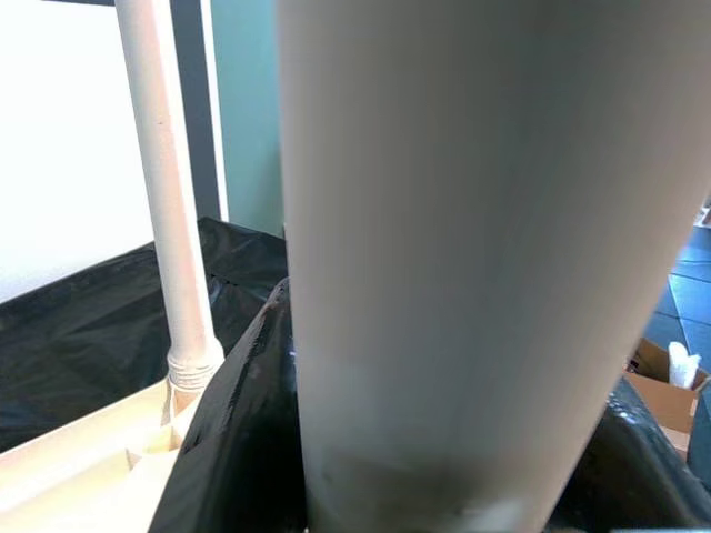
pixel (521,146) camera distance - 0.040 metres
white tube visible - yes
